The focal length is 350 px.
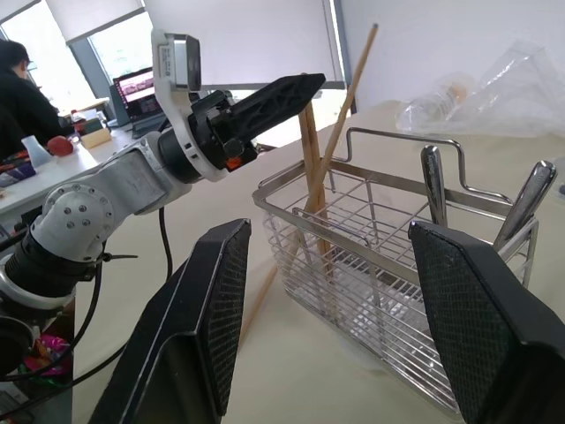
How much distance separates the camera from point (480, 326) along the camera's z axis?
0.211ft

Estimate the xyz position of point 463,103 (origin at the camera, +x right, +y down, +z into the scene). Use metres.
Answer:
(0.303, -0.176, 0.564)

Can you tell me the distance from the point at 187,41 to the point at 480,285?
0.235 m

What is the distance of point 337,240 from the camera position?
0.776ft

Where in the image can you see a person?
[19,101]

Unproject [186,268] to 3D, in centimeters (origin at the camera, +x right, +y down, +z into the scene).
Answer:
(-1.9, 1.1, 7.1)

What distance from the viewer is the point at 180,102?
251 millimetres

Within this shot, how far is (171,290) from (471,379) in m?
0.061

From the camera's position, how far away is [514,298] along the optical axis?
0.202 feet

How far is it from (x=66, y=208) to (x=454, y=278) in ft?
0.871

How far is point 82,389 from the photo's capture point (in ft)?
1.131

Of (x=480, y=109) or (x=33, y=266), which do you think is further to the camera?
(x=480, y=109)

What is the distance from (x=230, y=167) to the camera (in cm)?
27.8

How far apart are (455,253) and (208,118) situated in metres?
0.215

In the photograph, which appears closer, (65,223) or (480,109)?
(65,223)

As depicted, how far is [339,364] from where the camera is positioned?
30.1 cm

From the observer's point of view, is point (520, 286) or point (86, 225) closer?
point (520, 286)

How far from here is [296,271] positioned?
13.96 inches
